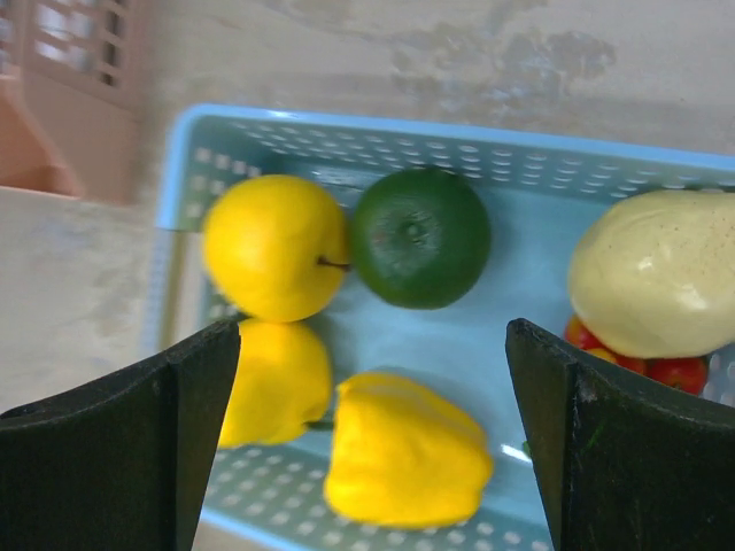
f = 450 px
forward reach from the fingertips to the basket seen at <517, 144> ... 7.8 cm
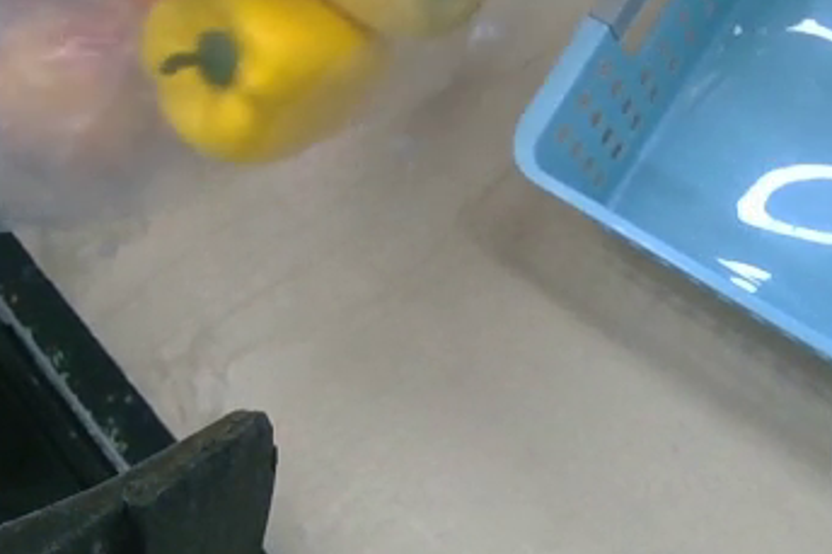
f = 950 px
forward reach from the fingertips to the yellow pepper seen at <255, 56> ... 18.7 cm
